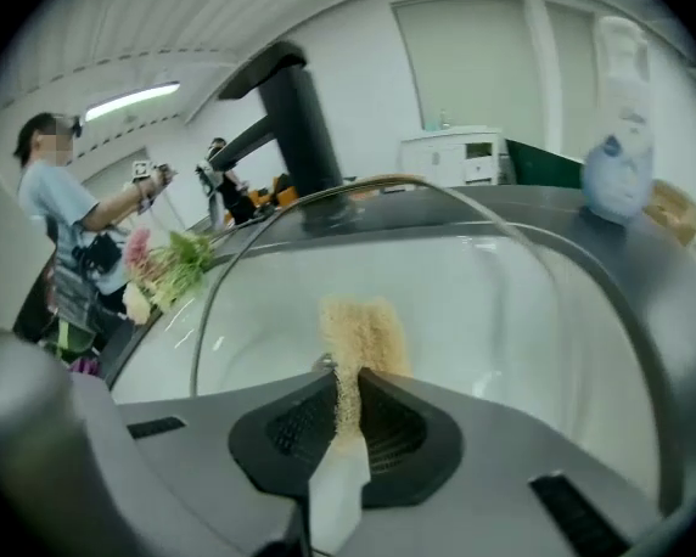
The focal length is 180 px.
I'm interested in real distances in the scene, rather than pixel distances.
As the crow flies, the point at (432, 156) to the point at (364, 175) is 3.5 feet.
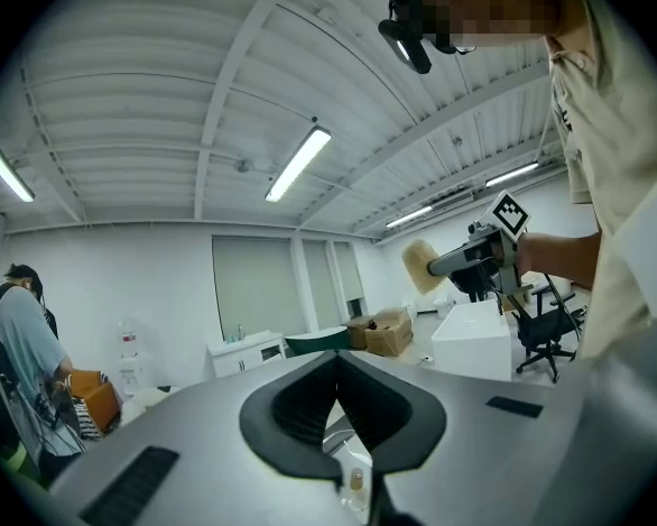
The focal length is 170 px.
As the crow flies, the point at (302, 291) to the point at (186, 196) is 8.4 feet.
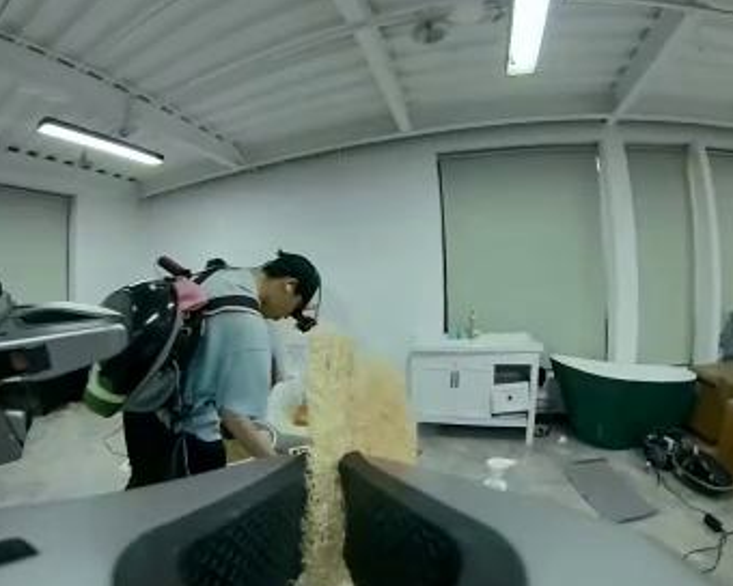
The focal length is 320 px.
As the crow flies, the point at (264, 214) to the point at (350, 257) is 3.8 feet.
